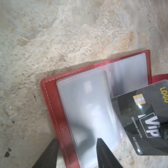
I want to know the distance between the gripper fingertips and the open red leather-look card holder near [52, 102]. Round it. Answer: About 5cm straight-line.
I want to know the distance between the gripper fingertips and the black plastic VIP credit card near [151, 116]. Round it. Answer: About 8cm straight-line.
